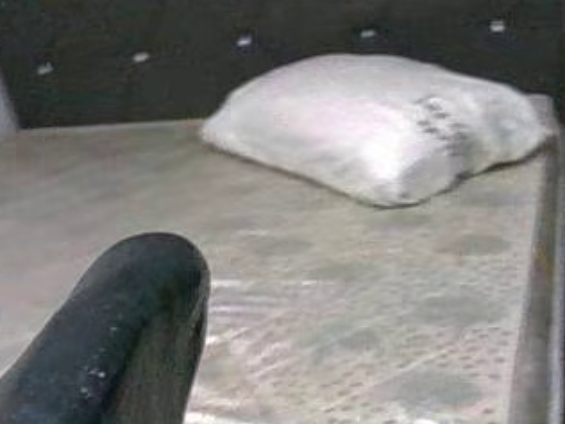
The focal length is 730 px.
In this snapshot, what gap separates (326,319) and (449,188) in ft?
1.197

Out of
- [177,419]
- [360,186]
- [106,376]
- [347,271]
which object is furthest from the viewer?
[360,186]

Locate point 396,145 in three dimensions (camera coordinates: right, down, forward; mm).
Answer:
(165, -96, 1056)

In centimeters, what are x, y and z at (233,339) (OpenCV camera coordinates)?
(-5.6, 14.7, 85.2)

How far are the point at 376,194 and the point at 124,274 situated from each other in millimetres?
1007

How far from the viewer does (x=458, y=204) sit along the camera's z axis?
3.462ft

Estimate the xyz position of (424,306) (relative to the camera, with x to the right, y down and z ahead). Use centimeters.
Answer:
(16.5, 11.0, 83.3)

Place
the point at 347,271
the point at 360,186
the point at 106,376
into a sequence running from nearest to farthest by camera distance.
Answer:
the point at 106,376 < the point at 347,271 < the point at 360,186

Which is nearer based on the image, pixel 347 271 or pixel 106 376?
pixel 106 376

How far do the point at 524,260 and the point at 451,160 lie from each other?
0.818 feet

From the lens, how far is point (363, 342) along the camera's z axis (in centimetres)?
79.5

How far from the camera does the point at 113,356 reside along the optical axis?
7.2cm

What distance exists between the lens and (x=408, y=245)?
97.0 centimetres

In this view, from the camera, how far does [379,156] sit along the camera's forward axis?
1.065 m

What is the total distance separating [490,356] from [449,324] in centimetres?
7.2

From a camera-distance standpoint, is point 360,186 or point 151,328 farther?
point 360,186

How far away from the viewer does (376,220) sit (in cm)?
106.0

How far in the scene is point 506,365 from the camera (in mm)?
708

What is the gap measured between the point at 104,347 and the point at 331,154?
1090 mm

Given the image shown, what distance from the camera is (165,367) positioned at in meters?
0.086

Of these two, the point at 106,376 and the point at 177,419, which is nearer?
the point at 106,376

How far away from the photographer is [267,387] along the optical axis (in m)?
0.758

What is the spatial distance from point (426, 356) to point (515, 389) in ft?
0.345
